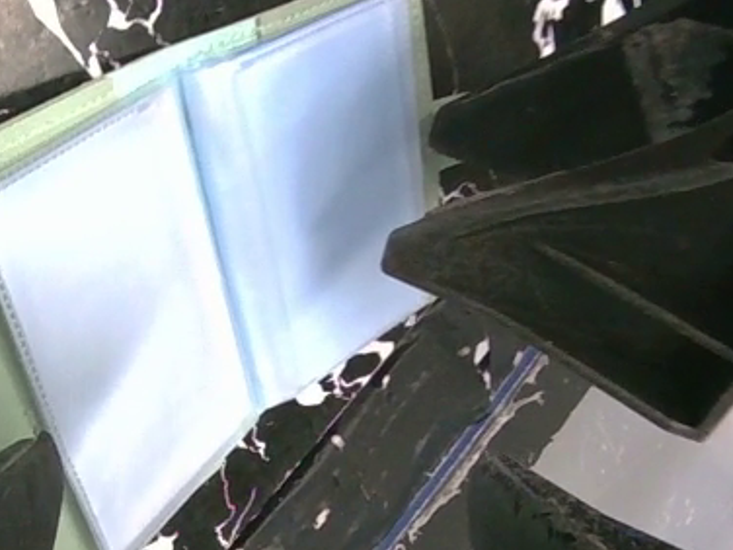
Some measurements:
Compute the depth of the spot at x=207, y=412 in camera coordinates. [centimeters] About 20.8 cm.
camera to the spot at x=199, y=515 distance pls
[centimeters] About 23.4 cm.
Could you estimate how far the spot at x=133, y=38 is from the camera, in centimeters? About 18.1 cm.
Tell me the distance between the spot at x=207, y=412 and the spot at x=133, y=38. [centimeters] About 9.0 cm.
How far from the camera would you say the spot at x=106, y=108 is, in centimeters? About 17.3 cm.
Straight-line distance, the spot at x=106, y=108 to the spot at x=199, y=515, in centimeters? About 12.0 cm.
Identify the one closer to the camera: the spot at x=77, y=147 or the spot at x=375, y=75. The spot at x=77, y=147.
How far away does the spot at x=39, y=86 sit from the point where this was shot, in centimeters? About 16.8 cm.
